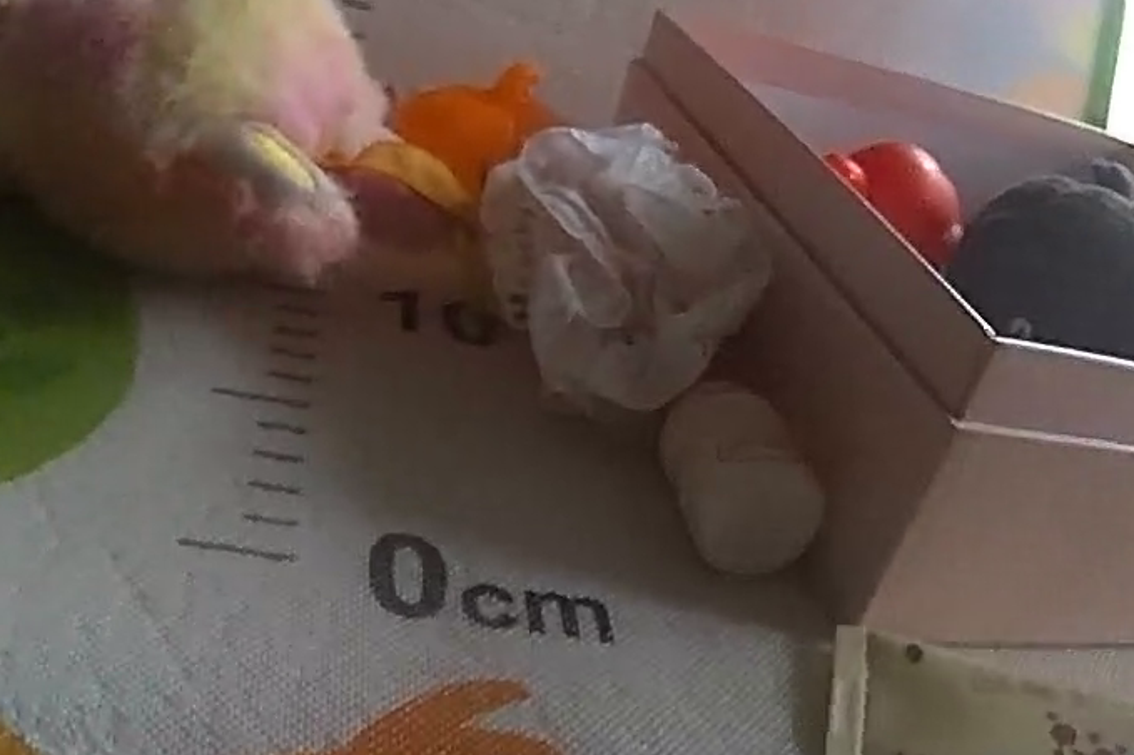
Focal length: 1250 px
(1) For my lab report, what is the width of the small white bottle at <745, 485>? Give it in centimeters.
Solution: About 2.6 cm.
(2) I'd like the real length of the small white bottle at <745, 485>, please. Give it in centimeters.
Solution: About 4.1 cm.
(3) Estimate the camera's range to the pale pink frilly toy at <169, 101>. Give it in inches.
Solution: About 9.2 in.
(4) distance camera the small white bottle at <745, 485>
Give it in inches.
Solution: About 9.3 in.
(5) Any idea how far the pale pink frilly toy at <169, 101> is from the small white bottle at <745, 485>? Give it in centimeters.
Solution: About 13.9 cm.
